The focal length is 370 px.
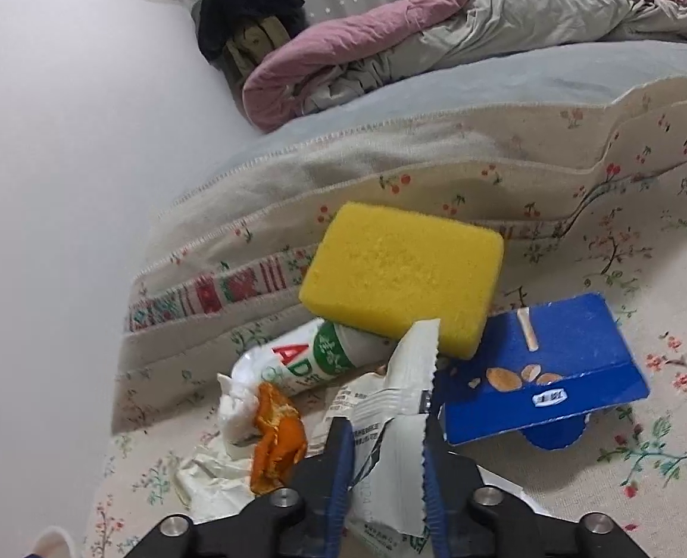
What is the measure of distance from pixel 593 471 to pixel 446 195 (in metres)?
0.16

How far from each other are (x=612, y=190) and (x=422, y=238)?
14.7 cm

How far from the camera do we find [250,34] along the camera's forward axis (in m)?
1.94

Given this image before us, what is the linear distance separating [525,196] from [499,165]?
0.079ft

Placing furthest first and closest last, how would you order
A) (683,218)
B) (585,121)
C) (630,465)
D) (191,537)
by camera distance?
1. (683,218)
2. (585,121)
3. (630,465)
4. (191,537)

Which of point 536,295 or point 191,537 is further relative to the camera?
point 536,295

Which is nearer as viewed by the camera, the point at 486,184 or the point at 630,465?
the point at 630,465

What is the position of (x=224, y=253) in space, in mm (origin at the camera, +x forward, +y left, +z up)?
(226, 76, 18)

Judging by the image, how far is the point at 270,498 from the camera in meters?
0.07

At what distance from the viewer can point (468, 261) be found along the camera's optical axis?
154 mm

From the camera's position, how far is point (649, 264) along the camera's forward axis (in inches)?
6.71

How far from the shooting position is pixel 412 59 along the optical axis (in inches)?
32.14

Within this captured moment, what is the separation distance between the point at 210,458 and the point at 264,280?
0.360ft

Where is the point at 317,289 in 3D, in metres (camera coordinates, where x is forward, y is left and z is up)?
(0.169, 0.012, -0.005)

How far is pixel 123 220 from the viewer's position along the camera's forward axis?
1.02 metres

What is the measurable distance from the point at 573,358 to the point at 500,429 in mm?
47

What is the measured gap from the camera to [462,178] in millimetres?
195

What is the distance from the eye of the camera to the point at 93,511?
0.21m

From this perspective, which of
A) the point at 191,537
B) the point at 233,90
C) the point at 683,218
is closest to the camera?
the point at 191,537

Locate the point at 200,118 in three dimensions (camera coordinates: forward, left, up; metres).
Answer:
(1.725, 0.770, 0.872)

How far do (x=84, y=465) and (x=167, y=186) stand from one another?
1043mm

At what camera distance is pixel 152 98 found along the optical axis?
52.84 inches

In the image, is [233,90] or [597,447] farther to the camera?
[233,90]
